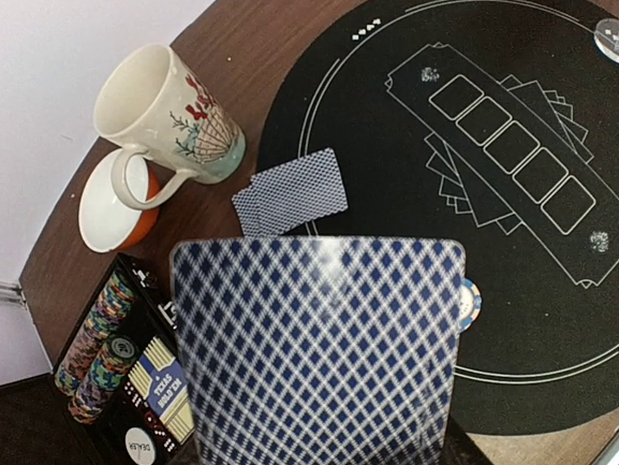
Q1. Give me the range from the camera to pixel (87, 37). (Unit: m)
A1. 0.380 meters

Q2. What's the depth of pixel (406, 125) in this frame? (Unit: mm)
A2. 313 millimeters

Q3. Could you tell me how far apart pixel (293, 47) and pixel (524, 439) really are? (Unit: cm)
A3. 45.7 centimeters

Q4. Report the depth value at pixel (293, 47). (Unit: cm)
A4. 38.4 centimeters

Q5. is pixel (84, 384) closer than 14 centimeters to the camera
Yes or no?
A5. no

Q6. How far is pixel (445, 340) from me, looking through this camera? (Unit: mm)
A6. 66 millimeters

